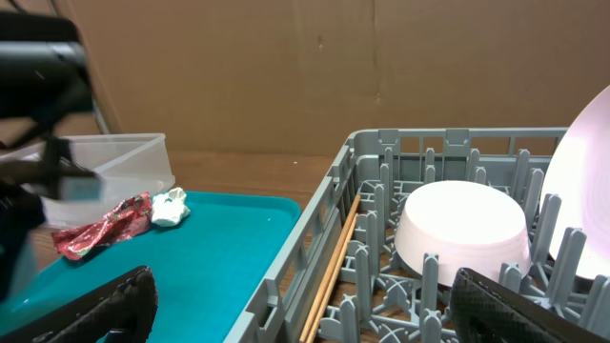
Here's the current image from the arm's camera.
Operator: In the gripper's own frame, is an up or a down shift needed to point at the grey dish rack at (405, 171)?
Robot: down
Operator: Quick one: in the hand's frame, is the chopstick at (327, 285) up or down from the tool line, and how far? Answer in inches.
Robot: down by 6.0in
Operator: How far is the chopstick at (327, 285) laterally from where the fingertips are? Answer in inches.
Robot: right by 0.9in
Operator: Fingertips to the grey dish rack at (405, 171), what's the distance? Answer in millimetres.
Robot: 414mm
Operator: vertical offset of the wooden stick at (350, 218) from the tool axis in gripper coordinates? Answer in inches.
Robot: down by 5.9in
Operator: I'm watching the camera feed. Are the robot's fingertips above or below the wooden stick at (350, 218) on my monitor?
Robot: below
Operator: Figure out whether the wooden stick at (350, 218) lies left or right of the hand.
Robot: right
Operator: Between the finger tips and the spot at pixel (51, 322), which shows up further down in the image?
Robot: the spot at pixel (51, 322)
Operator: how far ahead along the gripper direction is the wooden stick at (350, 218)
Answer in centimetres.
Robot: 26.3cm
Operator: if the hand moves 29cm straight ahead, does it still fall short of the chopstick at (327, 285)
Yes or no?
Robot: no
